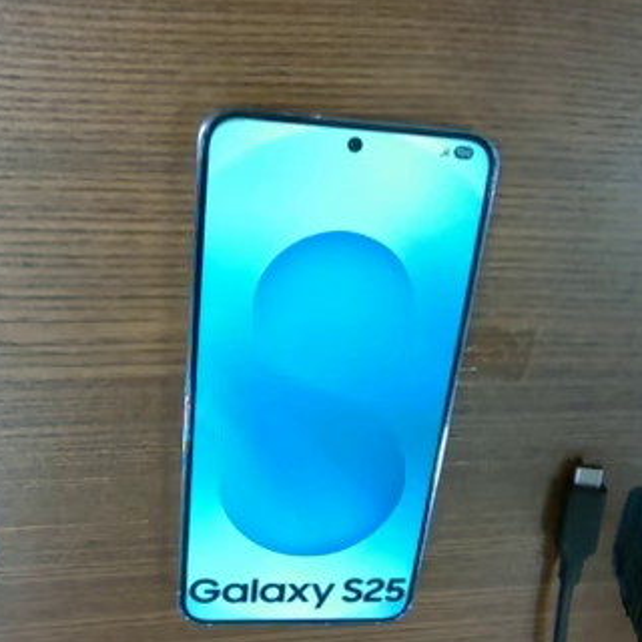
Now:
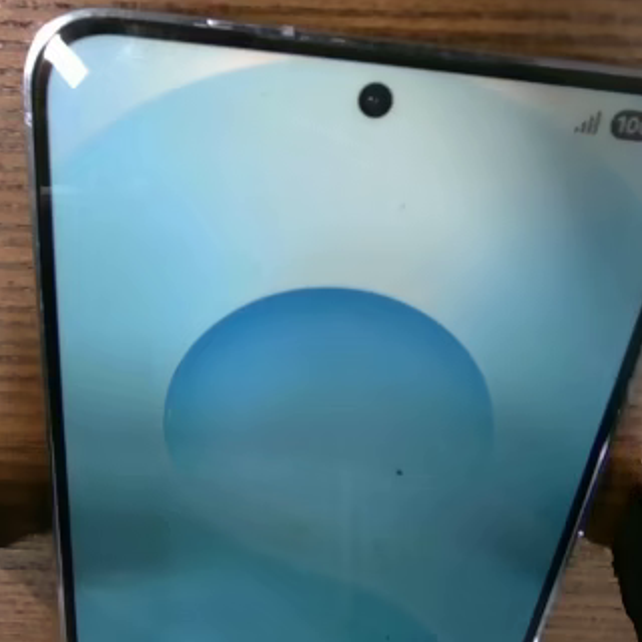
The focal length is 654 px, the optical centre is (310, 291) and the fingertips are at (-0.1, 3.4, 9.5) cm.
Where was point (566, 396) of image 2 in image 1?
[446, 284]
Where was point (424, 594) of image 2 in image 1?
[386, 409]
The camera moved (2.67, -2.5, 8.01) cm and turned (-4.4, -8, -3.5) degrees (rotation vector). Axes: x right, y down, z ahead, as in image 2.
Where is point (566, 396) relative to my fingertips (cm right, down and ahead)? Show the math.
Match in image 1: (446, 284)
Lens distortion: small
With the camera's turn undone = (446, 284) rotated by (4.4, 8, 3.5) degrees = (547, 244)
Parallax in y = 244 - 396 = -152 px
Pixels from centre = 244 - 291 = -47 px
Depth = (focal length * move down - pixels from centre * move ahead) / parallax = (654 * (-2.5) - (-47) * 8.01) / (-152) = (-1635 - (-376.47)) / (-152) = -1258.53 / (-152) = 8.3 cm
Right of the camera = (x - centre x) * depth / focal length = (566 - 310) * 8.3 / 654 = 3.2 cm
Down from the camera = (y - centre y) * depth / focal length = (396 - 291) * 8.3 / 654 = 1.3 cm
Offset = (right, down, depth) - fingertips = (3.2, 1.3, 8.3) - (-0.1, 3.4, 9.5) = (3.3, -2.1, -1.2) cm
Between the fingers? no
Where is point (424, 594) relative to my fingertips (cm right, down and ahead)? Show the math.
Match in image 1: (386, 409)
Lens distortion: small
With the camera's turn undone = (386, 409) rotated by (4.4, 8, 3.5) degrees = (473, 367)
Parallax in y = 367 - 594 = -227 px
Pixels from centre = 367 - 291 = 76 px
Depth = (focal length * move down - pixels from centre * move ahead) / parallax = (654 * (-2.5) - 76 * 8.01) / (-227) = (-1635 - 608.76) / (-227) = -2243.76 / (-227) = 9.9 cm
Right of the camera = (x - centre x) * depth / focal length = (424 - 310) * 9.9 / 654 = 1.7 cm
Down from the camera = (y - centre y) * depth / focal length = (594 - 291) * 9.9 / 654 = 4.6 cm
Offset = (right, down, depth) - fingertips = (1.7, 4.6, 9.9) - (-0.1, 3.4, 9.5) = (1.8, 1.2, 0.4) cm
Between the fingers? maybe
